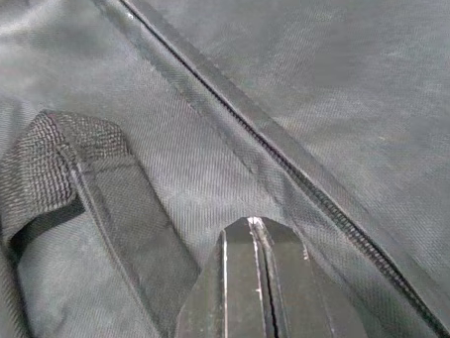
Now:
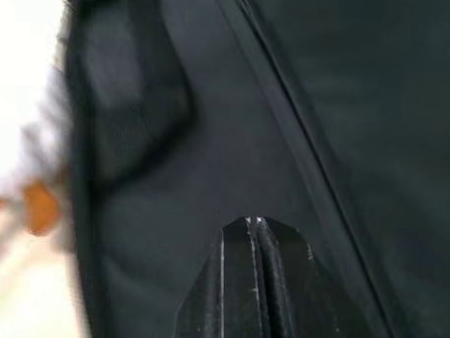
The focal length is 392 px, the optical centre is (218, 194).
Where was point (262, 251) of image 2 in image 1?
on the gripper
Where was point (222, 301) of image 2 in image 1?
on the gripper
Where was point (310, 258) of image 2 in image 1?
on the gripper
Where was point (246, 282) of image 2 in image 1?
on the gripper
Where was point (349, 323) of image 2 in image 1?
on the gripper
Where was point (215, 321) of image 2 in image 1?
on the gripper
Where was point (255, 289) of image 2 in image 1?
on the gripper
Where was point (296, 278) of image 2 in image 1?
on the gripper
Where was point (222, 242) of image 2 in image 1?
on the gripper
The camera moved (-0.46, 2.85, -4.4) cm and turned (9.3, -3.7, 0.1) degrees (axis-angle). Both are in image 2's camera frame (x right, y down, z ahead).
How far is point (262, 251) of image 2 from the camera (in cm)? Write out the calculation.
In image 1: it moves with the camera, so can't triangulate
Depth ≈ 7.7 cm
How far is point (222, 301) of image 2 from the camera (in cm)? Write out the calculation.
In image 1: it moves with the camera, so can't triangulate
Depth ≈ 6.5 cm
